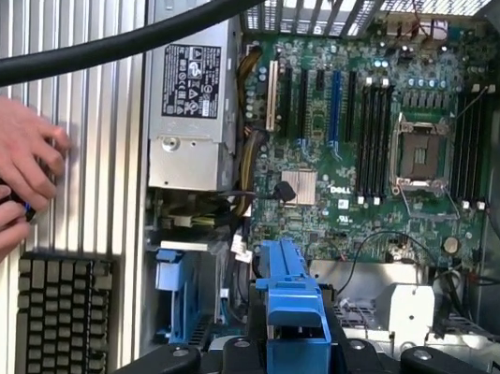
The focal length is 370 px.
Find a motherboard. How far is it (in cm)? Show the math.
Location: (376, 122)
Edge pixels: (363, 238), (373, 31)
Apparent span = √((373 − 363)² + (238 − 31)²) = 207 px
Real span ≈ 26.9 cm
Depth = focal length × real span ÷ apparent span = 370 × 26.9 ÷ 207 = 48.1 cm
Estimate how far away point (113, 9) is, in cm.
48.5
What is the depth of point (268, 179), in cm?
48.5
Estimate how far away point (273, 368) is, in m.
0.114
